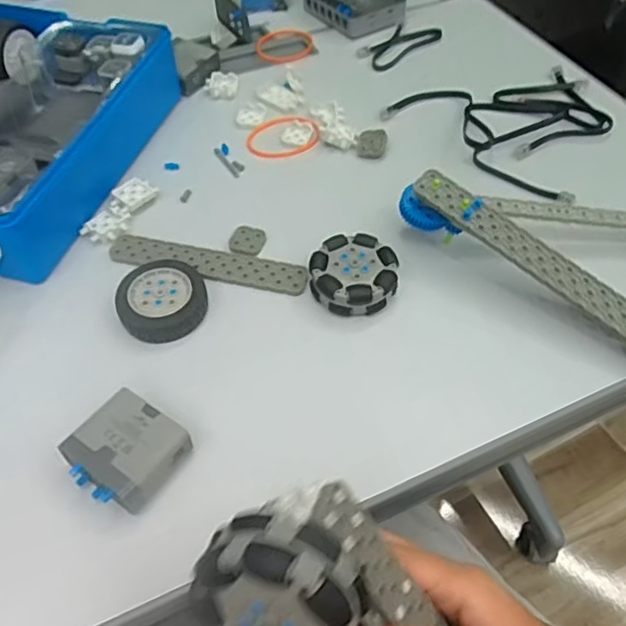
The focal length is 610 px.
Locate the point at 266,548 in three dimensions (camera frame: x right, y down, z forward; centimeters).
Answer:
(-1.6, 7.9, 20.6)

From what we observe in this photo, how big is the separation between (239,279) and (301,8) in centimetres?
41.1

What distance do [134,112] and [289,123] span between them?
0.443ft

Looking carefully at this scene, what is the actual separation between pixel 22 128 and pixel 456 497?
90.2 cm

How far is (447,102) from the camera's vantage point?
0.565m

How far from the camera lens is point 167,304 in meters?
0.414

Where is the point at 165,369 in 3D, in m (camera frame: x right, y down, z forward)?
(-0.099, 0.038, 0.411)

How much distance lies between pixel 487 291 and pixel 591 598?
66.5 cm

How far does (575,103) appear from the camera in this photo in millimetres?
578

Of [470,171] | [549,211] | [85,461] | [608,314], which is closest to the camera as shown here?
[85,461]

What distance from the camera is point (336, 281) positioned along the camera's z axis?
41.8 cm

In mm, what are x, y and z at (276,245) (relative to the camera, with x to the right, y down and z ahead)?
(-28, -51, 466)

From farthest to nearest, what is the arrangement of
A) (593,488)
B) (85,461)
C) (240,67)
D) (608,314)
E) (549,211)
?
(593,488)
(240,67)
(549,211)
(608,314)
(85,461)

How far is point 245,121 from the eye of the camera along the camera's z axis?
56.0cm

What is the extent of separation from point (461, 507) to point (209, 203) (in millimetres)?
802

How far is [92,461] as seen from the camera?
33.8cm

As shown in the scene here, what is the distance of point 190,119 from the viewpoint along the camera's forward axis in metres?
0.569

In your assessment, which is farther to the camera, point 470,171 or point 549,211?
point 470,171

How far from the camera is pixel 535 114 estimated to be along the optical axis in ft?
1.808

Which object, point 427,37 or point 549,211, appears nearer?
point 549,211

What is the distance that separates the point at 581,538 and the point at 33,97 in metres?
0.959

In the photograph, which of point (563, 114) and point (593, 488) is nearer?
point (563, 114)

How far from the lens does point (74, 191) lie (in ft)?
1.522
